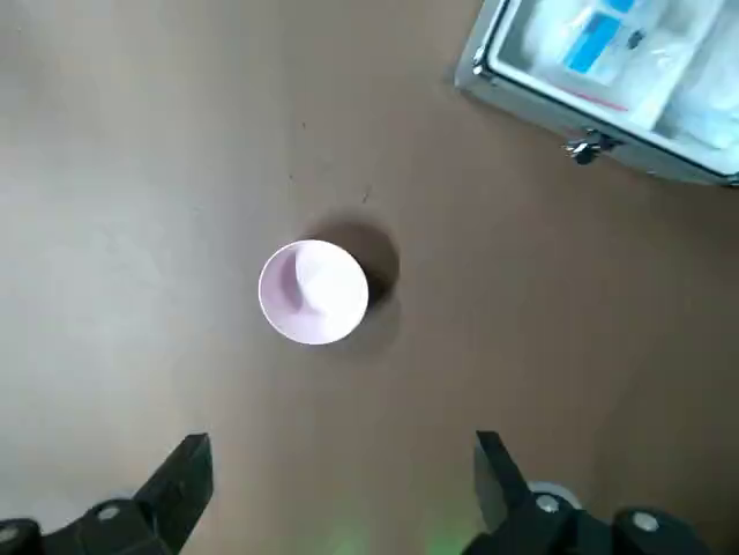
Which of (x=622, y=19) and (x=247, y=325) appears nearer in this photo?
(x=622, y=19)

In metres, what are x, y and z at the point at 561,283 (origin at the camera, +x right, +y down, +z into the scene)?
(0.220, 0.005, 0.513)

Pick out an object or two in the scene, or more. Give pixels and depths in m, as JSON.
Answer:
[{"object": "pink bowl", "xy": [314, 290], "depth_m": 0.525}]

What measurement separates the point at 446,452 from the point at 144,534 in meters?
0.553

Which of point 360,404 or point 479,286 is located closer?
point 479,286

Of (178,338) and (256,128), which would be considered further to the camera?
(178,338)

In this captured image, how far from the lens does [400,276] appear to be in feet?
1.698

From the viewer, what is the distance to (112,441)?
1.970 ft

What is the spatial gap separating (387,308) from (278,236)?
150 millimetres

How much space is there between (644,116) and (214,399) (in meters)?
0.557

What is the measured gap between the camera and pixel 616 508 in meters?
0.607

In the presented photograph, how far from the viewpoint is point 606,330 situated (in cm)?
52.9

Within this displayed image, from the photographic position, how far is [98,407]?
584mm

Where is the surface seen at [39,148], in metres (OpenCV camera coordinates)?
(-0.362, -0.143, 0.484)

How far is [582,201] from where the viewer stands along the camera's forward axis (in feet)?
1.589

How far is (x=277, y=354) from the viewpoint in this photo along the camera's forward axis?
553mm

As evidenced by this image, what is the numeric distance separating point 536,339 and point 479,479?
43.7 centimetres

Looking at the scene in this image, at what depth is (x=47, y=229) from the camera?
51.2 cm
